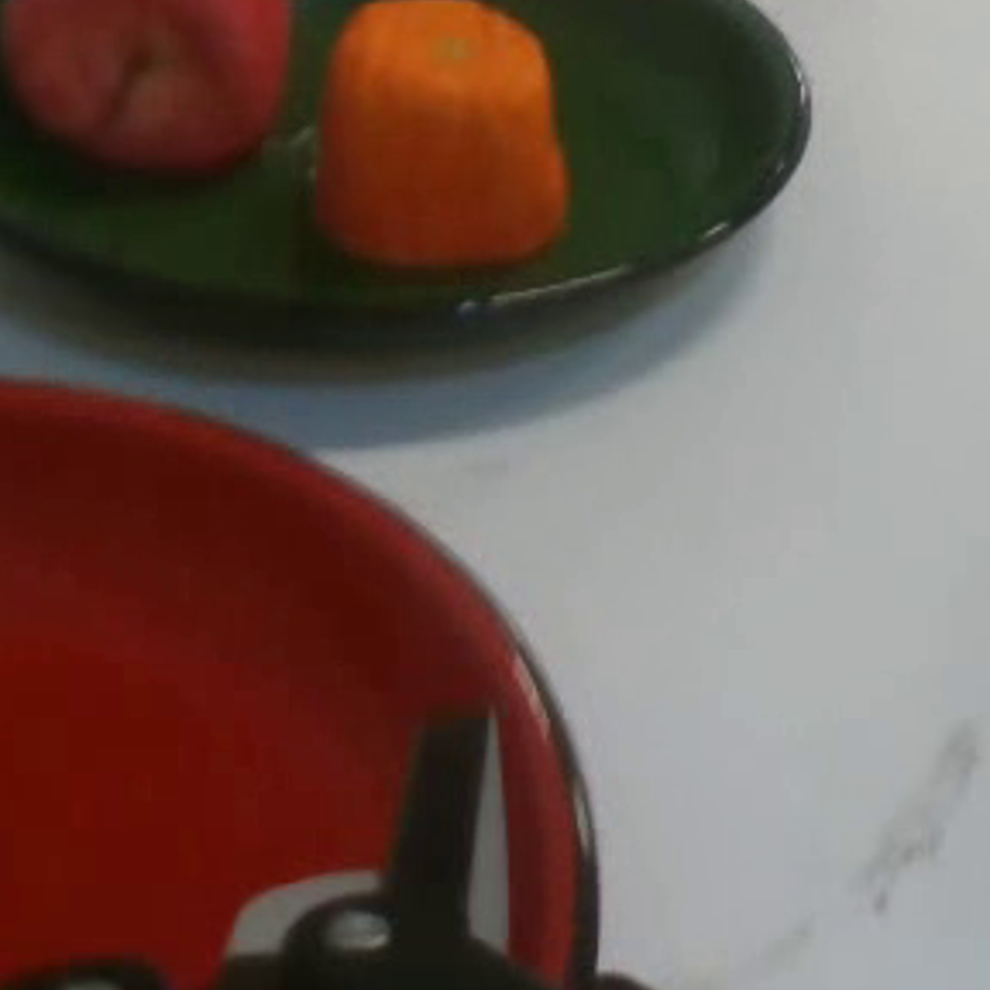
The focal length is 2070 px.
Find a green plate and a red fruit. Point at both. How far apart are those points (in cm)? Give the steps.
Green plate: at (682, 97), depth ≈ 56.2 cm
Red fruit: at (146, 8), depth ≈ 49.9 cm
Offset in the image plane ≈ 13.2 cm
Depth offset = 56.2 - 49.9 = 6.3 cm
Straight-line distance = √(offset in the image plane² + depth offset²) = √(13.2² + 6.3²) = 14.6 cm
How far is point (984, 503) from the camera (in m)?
0.442
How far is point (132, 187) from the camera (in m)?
0.523
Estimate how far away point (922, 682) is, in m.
0.395
